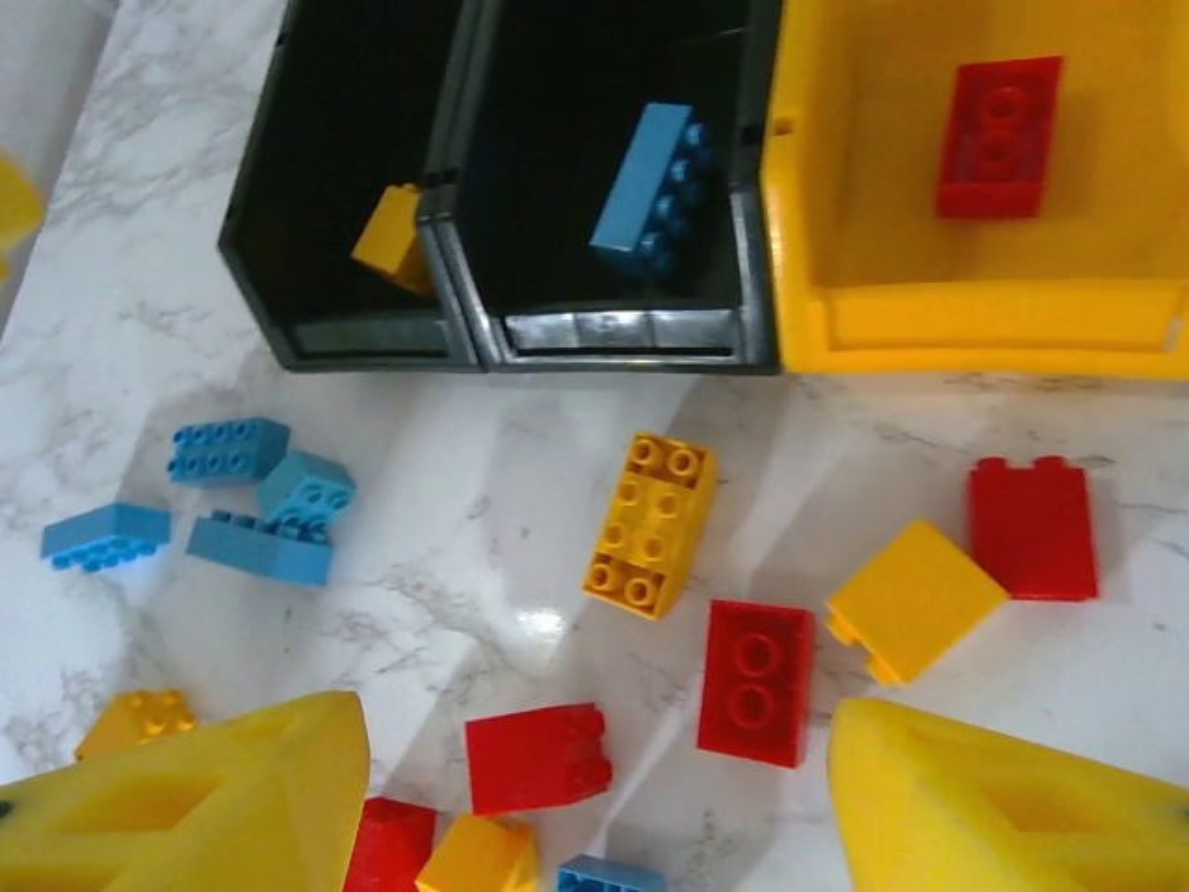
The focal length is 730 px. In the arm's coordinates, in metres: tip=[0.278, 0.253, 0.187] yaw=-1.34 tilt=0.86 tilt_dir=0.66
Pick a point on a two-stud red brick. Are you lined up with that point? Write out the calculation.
Two-stud red brick: at (757, 681)
Going straight down, the gripper lands at: (816, 715)
Offset right in the image ≈ -0.018 m
Offset up in the image ≈ 0.009 m
Image right, in the arm's axes = (cos(yaw), sin(yaw)) = (cos(-1.34), sin(-1.34)) = (0.229, -0.973)
Image up, in the arm's axes = (-sin(yaw), cos(yaw)) = (0.973, 0.229)
Move = offset right × image right + offset up × image up = -0.018 × (0.229, -0.973) + 0.009 × (0.973, 0.229) = (0.005, 0.020) m
Goal = tip + move = (0.278, 0.253) + (0.005, 0.020) = (0.283, 0.273) m
Distance to move = √(0.005² + 0.020²) = 0.021 m
Lined up (within 0.02 m)? 0.021 ≥ 0.02, so no
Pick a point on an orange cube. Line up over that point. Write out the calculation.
Orange cube: at (916, 599)
Going straight down, the gripper lands at: (816, 715)
Offset right in the image ≈ 0.033 m
Offset up in the image ≈ 0.031 m
Image right, in the arm's axes = (cos(yaw), sin(yaw)) = (cos(-1.34), sin(-1.34)) = (0.229, -0.973)
Image up, in the arm's axes = (-sin(yaw), cos(yaw)) = (0.973, 0.229)
Move = offset right × image right + offset up × image up = 0.033 × (0.229, -0.973) + 0.031 × (0.973, 0.229) = (0.038, -0.025) m
Goal = tip + move = (0.278, 0.253) + (0.038, -0.025) = (0.316, 0.228) m
Distance to move = √(0.038² + (-0.025)²) = 0.045 m
Lined up before moving (within 0.02 m)? 0.045 ≥ 0.02, so no
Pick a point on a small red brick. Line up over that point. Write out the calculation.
Small red brick: at (537, 757)
Going straight down, the gripper lands at: (816, 715)
Offset right in the image ≈ -0.091 m
Offset up in the image ≈ -0.015 m
Image right, in the arm's axes = (cos(yaw), sin(yaw)) = (cos(-1.34), sin(-1.34)) = (0.229, -0.973)
Image up, in the arm's axes = (-sin(yaw), cos(yaw)) = (0.973, 0.229)
Move = offset right × image right + offset up × image up = -0.091 × (0.229, -0.973) + (-0.015) × (0.973, 0.229) = (-0.035, 0.085) m
Goal = tip + move = (0.278, 0.253) + (-0.035, 0.085) = (0.243, 0.338) m
Distance to move = √((-0.035)² + 0.085²) = 0.092 m
Lined up before moving (within 0.02 m)? 0.092 ≥ 0.02, so no
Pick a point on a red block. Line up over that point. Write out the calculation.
Red block: at (1033, 528)
Going straight down, the gripper lands at: (816, 715)
Offset right in the image ≈ 0.067 m
Offset up in the image ≈ 0.052 m
Image right, in the arm's axes = (cos(yaw), sin(yaw)) = (cos(-1.34), sin(-1.34)) = (0.229, -0.973)
Image up, in the arm's axes = (-sin(yaw), cos(yaw)) = (0.973, 0.229)
Move = offset right × image right + offset up × image up = 0.067 × (0.229, -0.973) + 0.052 × (0.973, 0.229) = (0.066, -0.053) m
Goal = tip + move = (0.278, 0.253) + (0.066, -0.053) = (0.344, 0.200) m
Distance to move = √(0.066² + (-0.053)²) = 0.085 m
Lined up before moving (within 0.02 m)? 0.085 ≥ 0.02, so no
